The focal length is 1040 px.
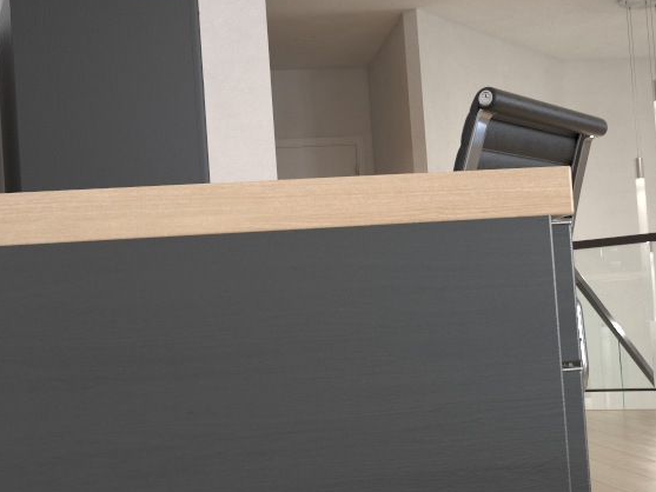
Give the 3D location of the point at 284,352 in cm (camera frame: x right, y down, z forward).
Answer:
(-4, 9, 85)

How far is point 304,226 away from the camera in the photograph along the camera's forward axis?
862 mm

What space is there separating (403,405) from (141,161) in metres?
0.63

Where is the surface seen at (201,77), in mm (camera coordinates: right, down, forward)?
(-167, -224, 1403)

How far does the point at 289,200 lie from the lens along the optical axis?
0.86 m

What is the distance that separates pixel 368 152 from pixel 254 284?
7.84 meters

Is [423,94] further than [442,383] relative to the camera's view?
Yes

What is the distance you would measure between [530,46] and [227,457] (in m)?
7.90

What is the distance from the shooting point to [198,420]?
839 mm

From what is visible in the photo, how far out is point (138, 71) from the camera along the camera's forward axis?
4.50 feet

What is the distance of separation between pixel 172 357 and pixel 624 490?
2897mm

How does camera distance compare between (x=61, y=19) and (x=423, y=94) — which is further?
(x=423, y=94)

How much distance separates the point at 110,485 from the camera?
0.83 meters

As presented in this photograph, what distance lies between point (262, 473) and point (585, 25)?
7494mm

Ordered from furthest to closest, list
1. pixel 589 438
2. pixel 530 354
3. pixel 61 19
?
pixel 589 438, pixel 61 19, pixel 530 354

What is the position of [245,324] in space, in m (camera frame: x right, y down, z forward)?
(-0.07, 0.06, 0.85)

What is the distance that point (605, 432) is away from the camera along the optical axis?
4.97 meters

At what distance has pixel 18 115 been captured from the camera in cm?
131

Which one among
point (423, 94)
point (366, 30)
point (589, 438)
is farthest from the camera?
point (366, 30)

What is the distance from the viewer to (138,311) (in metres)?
0.84

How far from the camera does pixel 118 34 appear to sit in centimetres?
137

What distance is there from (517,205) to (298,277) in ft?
0.65

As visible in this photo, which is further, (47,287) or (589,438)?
(589,438)
